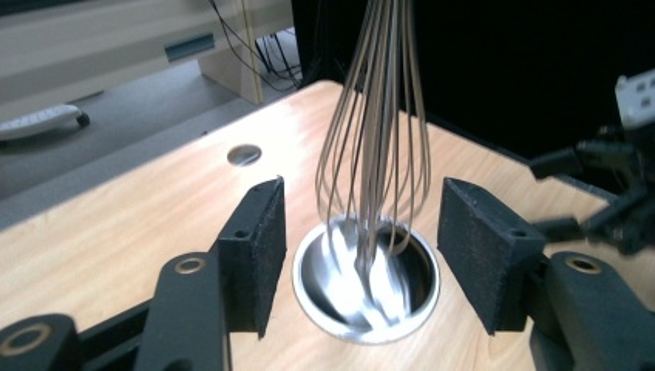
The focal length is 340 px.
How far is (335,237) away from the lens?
36.5cm

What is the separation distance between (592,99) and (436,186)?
2.970 ft

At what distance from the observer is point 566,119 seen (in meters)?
1.076

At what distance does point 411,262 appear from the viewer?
0.343 metres

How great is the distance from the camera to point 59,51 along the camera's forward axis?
1071mm

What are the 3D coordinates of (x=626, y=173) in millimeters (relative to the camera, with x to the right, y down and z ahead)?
(247, -10, 275)

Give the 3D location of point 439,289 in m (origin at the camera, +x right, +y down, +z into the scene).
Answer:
(0.109, 0.101, 0.325)

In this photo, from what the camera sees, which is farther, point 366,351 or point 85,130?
point 85,130

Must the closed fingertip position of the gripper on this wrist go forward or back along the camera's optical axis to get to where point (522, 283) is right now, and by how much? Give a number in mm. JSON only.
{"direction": "back", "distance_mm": 42}

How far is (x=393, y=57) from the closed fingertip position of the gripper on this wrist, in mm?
116

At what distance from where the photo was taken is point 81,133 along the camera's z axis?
153.8 cm

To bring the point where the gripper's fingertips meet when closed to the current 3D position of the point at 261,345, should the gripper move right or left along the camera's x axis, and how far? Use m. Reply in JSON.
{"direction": "left", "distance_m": 0.067}

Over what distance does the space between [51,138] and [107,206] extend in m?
1.501

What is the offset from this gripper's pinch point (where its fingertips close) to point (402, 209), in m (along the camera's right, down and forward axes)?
(0.080, 0.021, 0.289)

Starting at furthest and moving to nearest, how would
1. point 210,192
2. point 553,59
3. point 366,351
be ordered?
point 553,59 > point 210,192 > point 366,351

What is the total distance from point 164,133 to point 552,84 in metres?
1.531

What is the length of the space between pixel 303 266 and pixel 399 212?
134mm

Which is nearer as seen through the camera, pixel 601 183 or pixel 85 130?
pixel 601 183

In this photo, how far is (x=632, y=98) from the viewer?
234 millimetres

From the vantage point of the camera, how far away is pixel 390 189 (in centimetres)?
42.8

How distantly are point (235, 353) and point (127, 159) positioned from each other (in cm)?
137.0

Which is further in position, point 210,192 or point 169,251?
point 210,192

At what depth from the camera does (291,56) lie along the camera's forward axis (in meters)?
1.864

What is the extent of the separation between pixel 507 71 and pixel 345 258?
3.511ft

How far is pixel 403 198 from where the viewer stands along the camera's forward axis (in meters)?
0.418

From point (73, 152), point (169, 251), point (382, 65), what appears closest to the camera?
point (382, 65)

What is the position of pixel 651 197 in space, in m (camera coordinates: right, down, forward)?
(0.230, 0.008, 0.237)
